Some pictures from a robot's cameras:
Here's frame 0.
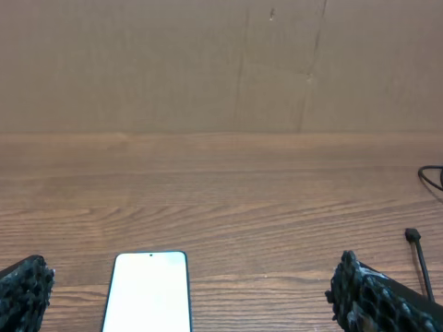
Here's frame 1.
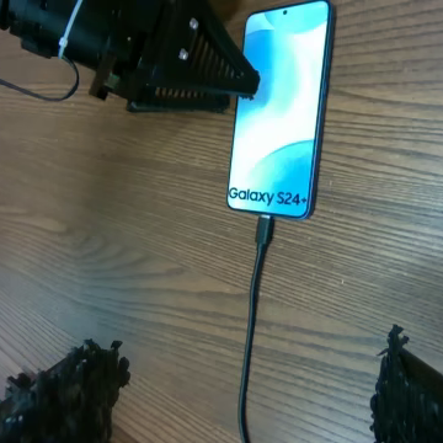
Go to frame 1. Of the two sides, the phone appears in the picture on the right.
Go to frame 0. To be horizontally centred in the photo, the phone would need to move right.
